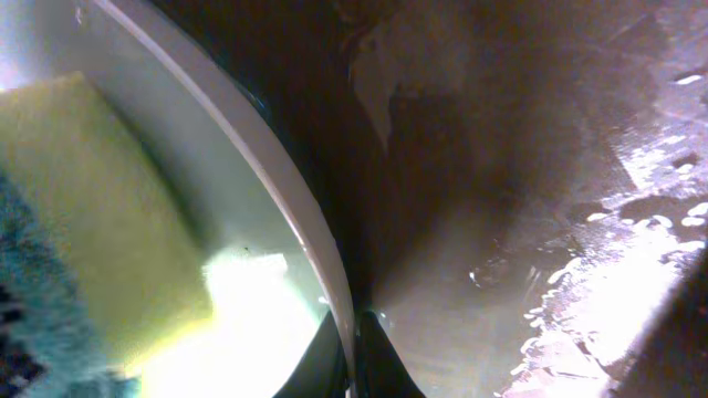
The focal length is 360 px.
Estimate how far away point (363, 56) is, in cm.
6.8
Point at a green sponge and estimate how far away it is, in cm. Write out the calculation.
Position in the image: (77, 166)
Opposite edges: (32, 86), (174, 339)
Size in pixels = sqrt((174 - 32)**2 + (339 - 86)**2) = 290 px
True size ~ 7.2 cm
Distance from the camera = focal length * true size / size in pixels = 360 * 7.2 / 290 = 8.9 cm
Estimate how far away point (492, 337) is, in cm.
8.7
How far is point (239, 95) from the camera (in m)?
0.08
